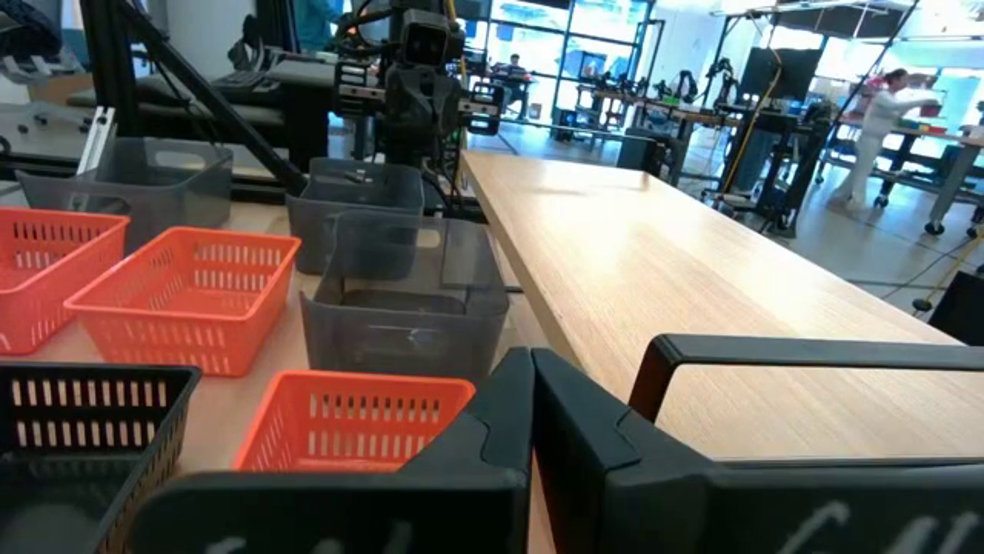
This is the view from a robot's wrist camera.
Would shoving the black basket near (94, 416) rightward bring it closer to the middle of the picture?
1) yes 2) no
1)
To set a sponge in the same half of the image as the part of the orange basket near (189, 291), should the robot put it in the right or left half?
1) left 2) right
1)
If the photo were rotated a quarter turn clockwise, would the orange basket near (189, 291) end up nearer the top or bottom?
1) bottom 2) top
2)
